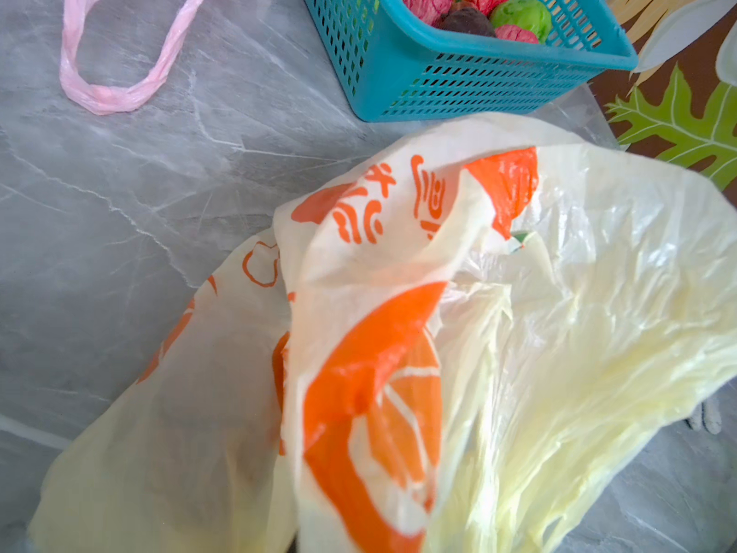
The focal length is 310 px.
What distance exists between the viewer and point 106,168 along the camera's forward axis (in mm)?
176

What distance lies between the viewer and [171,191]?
0.623 feet

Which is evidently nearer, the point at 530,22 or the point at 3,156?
the point at 3,156

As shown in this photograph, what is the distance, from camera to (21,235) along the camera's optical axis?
0.484ft

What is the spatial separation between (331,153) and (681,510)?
45.5 cm

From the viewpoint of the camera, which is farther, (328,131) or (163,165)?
(328,131)

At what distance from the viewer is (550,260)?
0.171m

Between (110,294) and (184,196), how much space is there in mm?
71

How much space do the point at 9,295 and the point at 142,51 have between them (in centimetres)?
17.7

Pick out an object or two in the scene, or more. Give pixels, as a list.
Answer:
- bag (453,335)

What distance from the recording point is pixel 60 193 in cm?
16.1

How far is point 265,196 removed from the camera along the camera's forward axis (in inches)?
8.66

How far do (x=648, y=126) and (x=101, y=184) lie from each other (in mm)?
771

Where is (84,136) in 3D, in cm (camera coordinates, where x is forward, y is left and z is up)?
(17.5, 17.5, 8.1)

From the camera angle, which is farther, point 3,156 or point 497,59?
point 497,59

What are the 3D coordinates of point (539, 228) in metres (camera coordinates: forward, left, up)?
(0.167, -0.087, 0.023)

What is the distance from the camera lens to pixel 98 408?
0.469 ft

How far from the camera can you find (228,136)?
22.1 centimetres
